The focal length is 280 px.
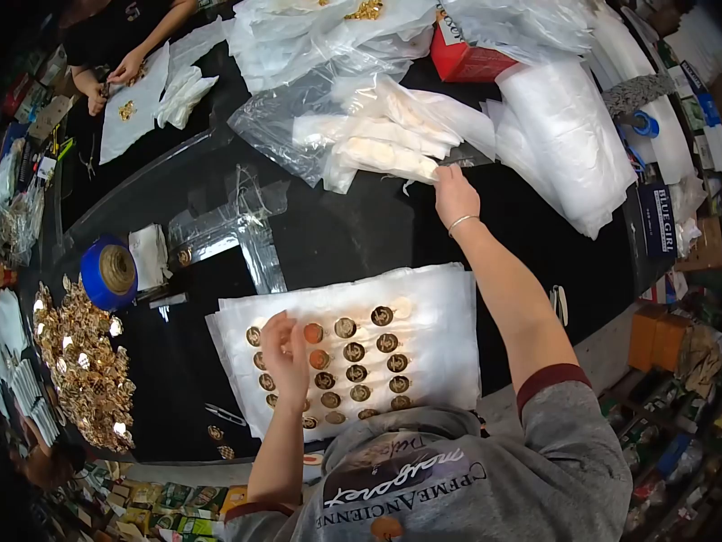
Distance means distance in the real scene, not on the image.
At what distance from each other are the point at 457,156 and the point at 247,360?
0.57 meters

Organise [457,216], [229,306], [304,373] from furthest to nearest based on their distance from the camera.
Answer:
[229,306] → [457,216] → [304,373]

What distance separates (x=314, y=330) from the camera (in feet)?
1.57

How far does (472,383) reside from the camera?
490 millimetres

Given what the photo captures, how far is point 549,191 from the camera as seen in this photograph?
0.46 meters

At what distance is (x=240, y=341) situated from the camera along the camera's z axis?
47.7 centimetres

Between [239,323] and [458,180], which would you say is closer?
[458,180]

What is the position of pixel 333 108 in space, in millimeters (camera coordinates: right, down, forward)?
(-52, -285, 425)

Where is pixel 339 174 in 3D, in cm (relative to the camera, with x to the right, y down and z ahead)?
(-3.9, -17.2, 47.2)

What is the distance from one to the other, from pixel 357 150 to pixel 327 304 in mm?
279

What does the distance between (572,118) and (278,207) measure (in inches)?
23.53

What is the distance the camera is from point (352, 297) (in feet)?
1.57

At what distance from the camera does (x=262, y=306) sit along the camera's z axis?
471 millimetres

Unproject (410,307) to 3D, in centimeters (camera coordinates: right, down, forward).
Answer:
(8.7, 6.5, 48.2)

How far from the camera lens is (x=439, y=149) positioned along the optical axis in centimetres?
47.5

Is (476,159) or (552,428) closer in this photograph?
(552,428)

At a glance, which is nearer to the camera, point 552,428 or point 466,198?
point 552,428

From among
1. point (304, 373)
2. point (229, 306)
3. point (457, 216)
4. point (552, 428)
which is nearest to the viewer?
point (552, 428)

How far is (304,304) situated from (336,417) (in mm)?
235

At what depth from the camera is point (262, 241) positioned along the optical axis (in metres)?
0.49

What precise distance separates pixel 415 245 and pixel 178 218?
480 millimetres

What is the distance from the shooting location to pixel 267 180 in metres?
0.48

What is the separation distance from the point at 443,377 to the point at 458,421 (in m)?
0.09
